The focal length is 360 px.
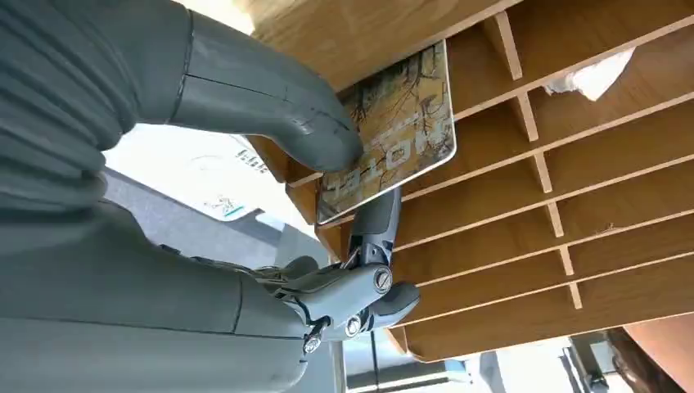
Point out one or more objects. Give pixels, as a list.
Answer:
- card [393, 135]

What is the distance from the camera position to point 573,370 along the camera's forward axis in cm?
486.2
